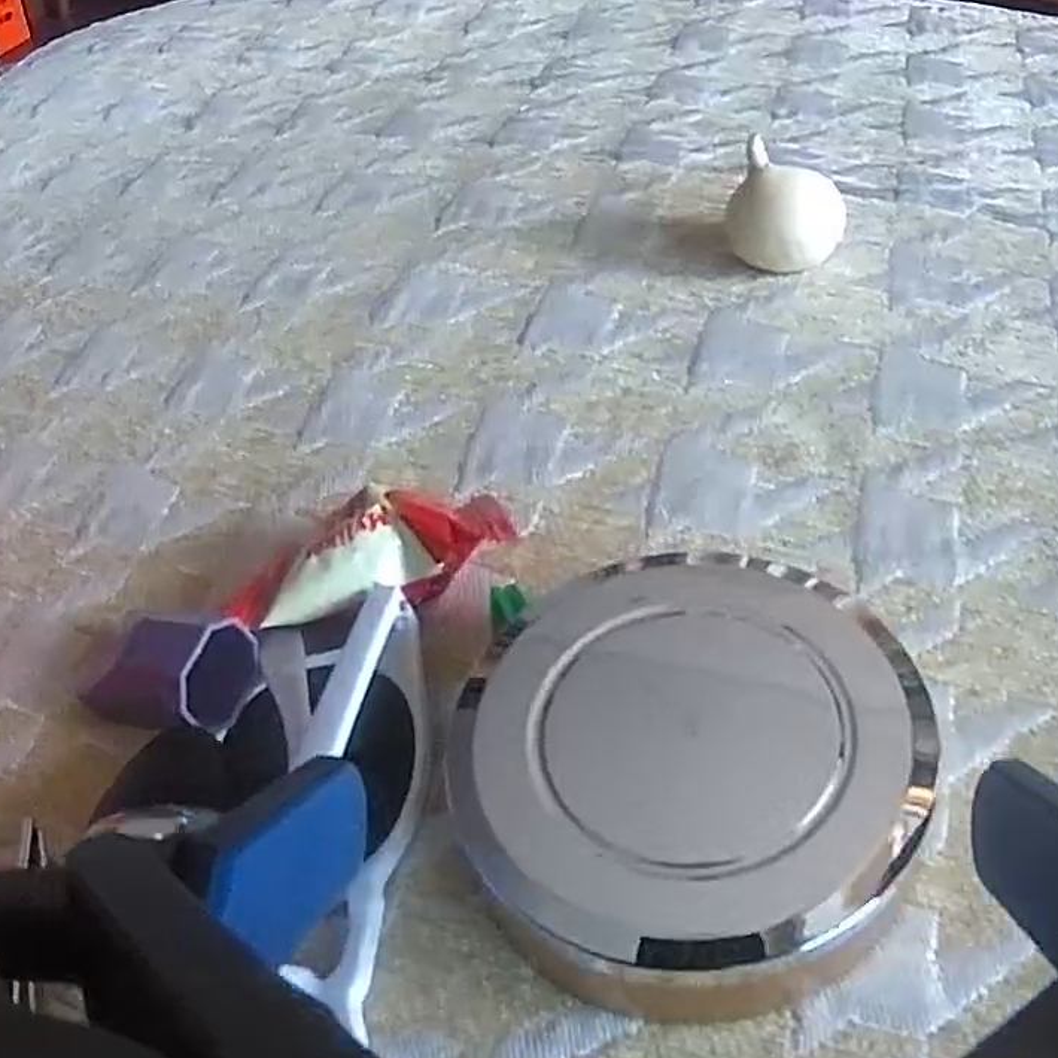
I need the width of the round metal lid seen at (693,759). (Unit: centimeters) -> 7.4 cm
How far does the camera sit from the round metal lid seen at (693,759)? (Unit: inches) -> 6.4 in
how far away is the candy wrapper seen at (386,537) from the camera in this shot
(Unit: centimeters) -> 20.0 cm
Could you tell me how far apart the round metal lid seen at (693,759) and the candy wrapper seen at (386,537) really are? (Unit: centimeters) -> 7.5 cm
